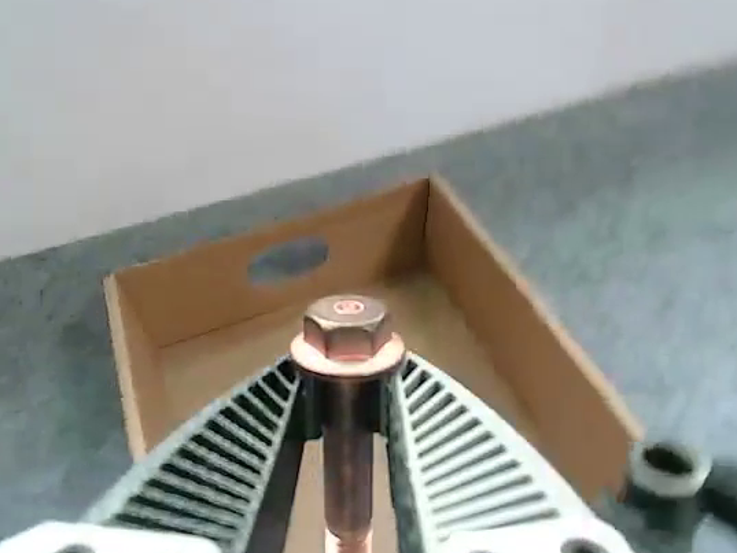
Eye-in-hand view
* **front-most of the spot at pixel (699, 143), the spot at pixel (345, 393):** the spot at pixel (345, 393)
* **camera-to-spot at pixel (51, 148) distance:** 16 inches
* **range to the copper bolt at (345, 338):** 5 inches
